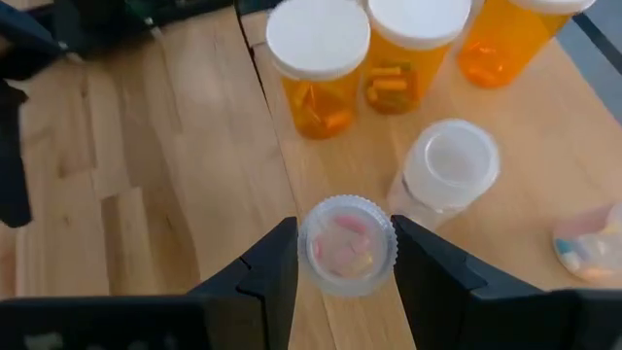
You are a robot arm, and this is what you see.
1. After exchanging the two side halves of this picture, would the right half contain the small orange bottle seen at x=517, y=24?
a. yes
b. no
b
2. Which side of the white cap seen at x=318, y=28, right or left as the camera sees it, would you poke so that it slides closer to the small orange bottle seen at x=517, y=24?
a. right
b. left
b
